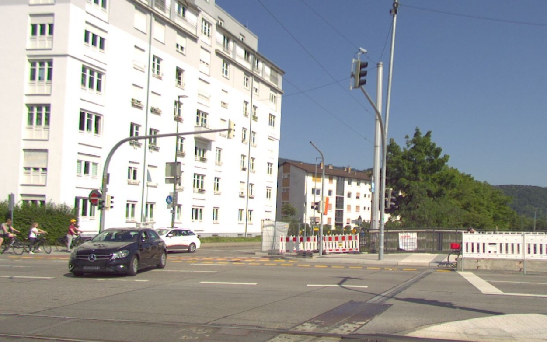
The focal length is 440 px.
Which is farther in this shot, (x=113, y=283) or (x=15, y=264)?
(x=15, y=264)

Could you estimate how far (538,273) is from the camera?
14983mm

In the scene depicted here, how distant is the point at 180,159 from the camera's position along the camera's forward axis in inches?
1503

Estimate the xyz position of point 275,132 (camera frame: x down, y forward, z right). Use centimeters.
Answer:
(-448, 5329, 34)

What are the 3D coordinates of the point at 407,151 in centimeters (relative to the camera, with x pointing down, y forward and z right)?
(-193, 4243, 1321)

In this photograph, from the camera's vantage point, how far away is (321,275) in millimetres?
15093

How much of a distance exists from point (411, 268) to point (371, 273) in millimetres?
3052

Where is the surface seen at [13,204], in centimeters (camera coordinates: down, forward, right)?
(188, 2599, -1484)

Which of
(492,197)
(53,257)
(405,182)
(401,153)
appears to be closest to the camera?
(53,257)

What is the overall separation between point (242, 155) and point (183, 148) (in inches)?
363

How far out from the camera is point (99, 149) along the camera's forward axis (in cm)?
3099

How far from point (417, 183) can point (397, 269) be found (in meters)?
21.0

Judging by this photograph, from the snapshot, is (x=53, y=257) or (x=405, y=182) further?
(x=405, y=182)

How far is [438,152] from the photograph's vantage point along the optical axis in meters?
38.9

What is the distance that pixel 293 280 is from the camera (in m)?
13.1

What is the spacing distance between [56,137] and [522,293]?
89.8 feet

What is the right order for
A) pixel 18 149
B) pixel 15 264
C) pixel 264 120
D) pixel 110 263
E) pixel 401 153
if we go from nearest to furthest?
pixel 110 263 → pixel 15 264 → pixel 18 149 → pixel 401 153 → pixel 264 120

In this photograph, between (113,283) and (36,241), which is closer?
(113,283)

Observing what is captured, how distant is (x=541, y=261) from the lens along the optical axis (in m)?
15.1

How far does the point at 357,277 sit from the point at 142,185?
23384 millimetres

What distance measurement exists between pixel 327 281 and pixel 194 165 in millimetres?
28443

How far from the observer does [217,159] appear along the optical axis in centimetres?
4285

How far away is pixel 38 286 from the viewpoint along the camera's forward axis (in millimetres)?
11003
